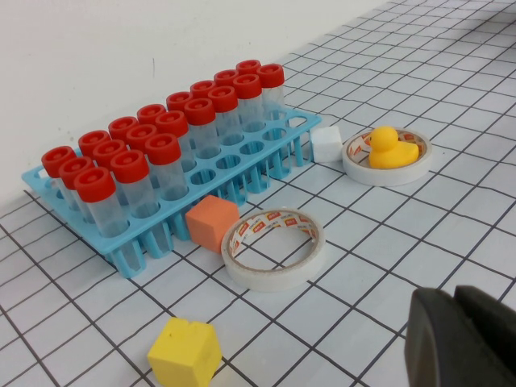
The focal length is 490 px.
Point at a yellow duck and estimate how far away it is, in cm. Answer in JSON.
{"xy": [389, 153], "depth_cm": 50.4}
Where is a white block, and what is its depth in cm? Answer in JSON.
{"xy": [326, 141], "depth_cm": 54.2}
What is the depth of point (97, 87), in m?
0.626
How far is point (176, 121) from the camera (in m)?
0.447
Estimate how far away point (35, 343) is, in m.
0.398
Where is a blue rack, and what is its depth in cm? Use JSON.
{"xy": [244, 167], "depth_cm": 47.9}
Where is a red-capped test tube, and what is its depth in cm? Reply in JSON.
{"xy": [222, 96], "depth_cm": 47.9}
